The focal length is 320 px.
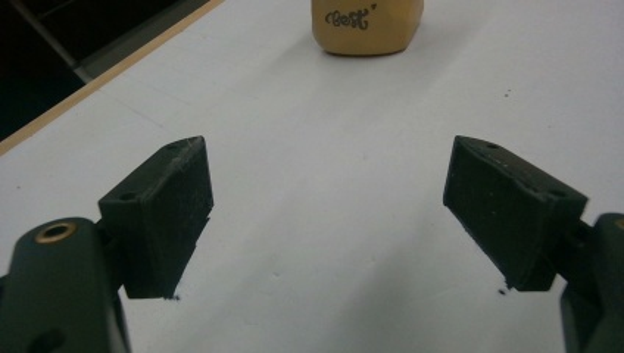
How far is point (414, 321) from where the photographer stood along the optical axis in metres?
0.121

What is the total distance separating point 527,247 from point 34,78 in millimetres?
1722

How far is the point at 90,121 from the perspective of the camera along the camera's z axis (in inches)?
12.03

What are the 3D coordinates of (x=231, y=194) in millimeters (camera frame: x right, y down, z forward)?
(-48, 11, 190)

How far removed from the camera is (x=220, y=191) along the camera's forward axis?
0.194m

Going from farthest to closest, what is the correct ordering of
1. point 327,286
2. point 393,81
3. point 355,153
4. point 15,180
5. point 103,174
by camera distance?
1. point 15,180
2. point 103,174
3. point 393,81
4. point 355,153
5. point 327,286

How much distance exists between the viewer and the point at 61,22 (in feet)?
4.161

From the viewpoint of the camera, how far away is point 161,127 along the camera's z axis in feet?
0.859

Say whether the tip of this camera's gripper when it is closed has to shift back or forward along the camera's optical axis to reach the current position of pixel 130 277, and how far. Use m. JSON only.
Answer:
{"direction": "back", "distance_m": 0.034}

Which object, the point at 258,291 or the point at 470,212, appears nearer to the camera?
the point at 470,212

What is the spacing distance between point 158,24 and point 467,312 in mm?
1828

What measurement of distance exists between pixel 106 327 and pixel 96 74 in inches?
68.31

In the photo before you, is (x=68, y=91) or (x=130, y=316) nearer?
(x=130, y=316)

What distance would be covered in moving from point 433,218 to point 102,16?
1.714 meters

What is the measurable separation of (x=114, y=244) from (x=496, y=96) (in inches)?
7.71

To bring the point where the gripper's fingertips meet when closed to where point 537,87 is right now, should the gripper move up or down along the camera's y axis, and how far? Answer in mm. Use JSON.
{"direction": "up", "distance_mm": 45}

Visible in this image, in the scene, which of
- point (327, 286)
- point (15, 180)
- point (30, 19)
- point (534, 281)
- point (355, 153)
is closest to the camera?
point (534, 281)

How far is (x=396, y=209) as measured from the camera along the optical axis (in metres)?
0.154

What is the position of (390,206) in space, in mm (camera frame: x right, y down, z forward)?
(38, 14, 156)

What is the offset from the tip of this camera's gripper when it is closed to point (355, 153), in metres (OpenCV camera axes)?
(0.020, -0.009, 0.076)

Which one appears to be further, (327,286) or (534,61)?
(534,61)

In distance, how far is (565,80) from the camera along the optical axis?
0.175 metres

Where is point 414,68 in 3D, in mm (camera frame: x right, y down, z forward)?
(70, -75, 218)

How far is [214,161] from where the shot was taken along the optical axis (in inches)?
8.45

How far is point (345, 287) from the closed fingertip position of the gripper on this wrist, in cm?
6.0

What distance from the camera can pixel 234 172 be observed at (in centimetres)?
20.2

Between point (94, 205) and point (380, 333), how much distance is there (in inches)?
8.10
